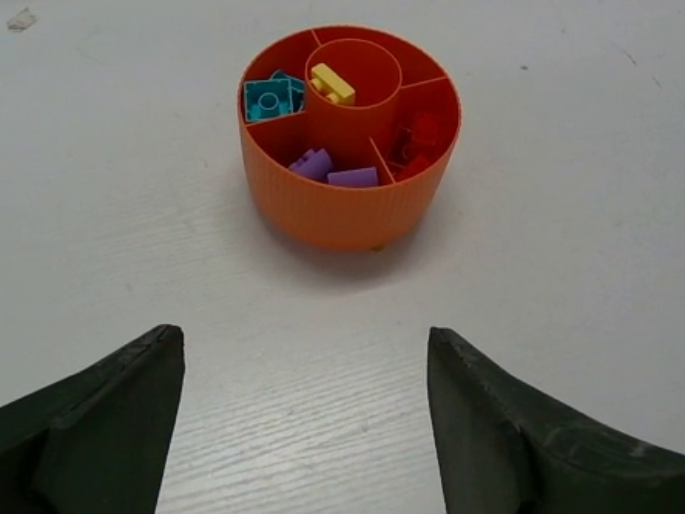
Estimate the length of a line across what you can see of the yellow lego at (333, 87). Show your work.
Actual size ≈ 3.4 cm
Opposite edges: (312, 69), (353, 104)
Apparent size = √((353 − 312)² + (104 − 69)²) = 54 px
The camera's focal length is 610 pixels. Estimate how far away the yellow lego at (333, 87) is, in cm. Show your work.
Distance = focal length × actual size ÷ apparent size = 610 × 3.4 ÷ 54 = 38.4 cm
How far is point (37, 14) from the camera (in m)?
0.565
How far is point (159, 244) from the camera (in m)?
0.450
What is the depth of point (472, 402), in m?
0.100
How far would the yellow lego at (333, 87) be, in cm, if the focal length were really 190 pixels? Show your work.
Distance = focal length × actual size ÷ apparent size = 190 × 3.4 ÷ 54 = 12.0 cm
